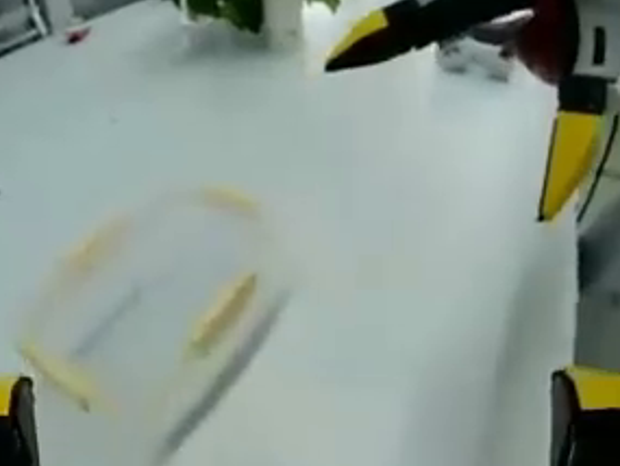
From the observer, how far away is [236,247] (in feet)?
1.275

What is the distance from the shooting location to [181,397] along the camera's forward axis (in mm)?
279

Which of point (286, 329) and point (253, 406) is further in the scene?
point (286, 329)

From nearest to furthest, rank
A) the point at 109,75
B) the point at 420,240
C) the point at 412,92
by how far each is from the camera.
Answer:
the point at 420,240
the point at 412,92
the point at 109,75

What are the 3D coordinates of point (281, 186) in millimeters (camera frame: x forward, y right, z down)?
(457, -28, -46)

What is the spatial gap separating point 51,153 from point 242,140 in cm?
25.0

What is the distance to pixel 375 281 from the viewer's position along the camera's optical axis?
357 millimetres

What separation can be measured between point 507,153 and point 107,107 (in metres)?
0.547

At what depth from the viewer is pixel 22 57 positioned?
2.825ft

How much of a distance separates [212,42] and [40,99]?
0.354 metres

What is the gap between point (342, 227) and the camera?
0.406m

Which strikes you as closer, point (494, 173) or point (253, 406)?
point (253, 406)

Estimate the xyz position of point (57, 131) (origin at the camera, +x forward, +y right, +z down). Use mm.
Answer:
(559, -349, -130)

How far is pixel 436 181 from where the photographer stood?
1.507 ft

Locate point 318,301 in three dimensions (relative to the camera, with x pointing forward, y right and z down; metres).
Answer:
(0.343, 0.007, 0.051)

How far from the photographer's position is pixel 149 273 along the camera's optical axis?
0.364 m

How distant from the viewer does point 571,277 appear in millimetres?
346

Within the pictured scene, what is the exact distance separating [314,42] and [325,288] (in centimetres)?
60.3

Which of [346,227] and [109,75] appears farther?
[109,75]

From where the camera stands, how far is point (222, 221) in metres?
0.416

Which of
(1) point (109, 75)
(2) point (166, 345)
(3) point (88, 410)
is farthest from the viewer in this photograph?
(1) point (109, 75)

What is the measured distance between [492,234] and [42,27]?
9.876 feet

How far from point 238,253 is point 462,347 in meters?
0.194
